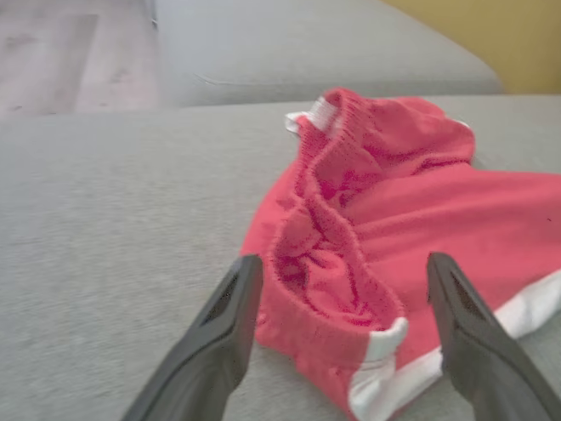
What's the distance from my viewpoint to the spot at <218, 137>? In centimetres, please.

35.2 centimeters.

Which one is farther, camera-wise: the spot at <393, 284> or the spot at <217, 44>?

The spot at <217, 44>.

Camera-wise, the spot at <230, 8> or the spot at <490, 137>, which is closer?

The spot at <490, 137>.

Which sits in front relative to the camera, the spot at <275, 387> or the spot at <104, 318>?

The spot at <275, 387>.

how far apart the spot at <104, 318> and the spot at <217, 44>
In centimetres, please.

55.8 centimeters.

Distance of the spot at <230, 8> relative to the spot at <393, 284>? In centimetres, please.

74.4 centimeters.

